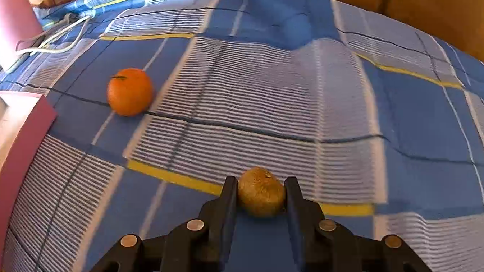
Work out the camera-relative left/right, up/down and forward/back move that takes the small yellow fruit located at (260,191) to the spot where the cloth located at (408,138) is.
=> Right 121 mm, up 21 mm, forward 47 mm.
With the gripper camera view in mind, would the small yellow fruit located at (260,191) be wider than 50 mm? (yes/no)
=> No.
